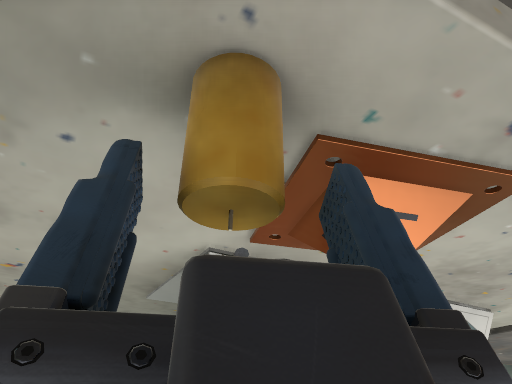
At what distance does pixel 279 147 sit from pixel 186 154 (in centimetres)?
3.5

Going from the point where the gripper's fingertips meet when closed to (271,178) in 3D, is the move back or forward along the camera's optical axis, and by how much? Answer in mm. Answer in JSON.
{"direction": "back", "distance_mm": 26}

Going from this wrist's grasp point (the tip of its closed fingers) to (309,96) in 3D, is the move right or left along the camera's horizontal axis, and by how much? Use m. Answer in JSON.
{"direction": "right", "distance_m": 0.033}

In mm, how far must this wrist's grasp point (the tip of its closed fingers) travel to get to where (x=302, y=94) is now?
54

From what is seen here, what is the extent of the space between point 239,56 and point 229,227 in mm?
70

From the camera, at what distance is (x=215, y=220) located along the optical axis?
5.87 inches

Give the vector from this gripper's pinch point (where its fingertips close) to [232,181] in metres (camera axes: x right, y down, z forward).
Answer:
(0.000, 0.001, -0.032)

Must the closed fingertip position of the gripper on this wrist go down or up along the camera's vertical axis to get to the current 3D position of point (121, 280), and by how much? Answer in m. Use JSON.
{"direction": "down", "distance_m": 0.032}

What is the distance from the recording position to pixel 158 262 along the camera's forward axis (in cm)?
37.5

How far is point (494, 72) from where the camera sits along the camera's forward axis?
16.6 cm

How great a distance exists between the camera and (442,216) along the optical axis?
24.8 cm

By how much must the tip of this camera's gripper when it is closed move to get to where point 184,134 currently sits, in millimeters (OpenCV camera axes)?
(-31, -26, 46)

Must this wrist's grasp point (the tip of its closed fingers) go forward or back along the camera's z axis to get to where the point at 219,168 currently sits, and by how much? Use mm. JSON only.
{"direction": "back", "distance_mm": 31}

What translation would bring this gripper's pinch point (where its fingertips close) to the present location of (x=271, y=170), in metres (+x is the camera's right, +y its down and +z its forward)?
(0.013, -0.003, -0.024)

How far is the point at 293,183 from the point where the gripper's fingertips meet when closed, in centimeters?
8.6

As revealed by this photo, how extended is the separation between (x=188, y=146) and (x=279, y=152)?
0.034 metres

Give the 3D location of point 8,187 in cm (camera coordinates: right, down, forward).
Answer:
(-16.5, -0.3, 25.4)

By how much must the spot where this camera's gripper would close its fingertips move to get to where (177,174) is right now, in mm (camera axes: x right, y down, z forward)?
(-41, -6, 80)

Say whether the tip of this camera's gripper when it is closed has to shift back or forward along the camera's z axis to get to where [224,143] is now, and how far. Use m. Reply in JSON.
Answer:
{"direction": "back", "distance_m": 0.026}

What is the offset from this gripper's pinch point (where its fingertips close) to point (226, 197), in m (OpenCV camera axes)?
(-0.003, 0.006, -0.025)
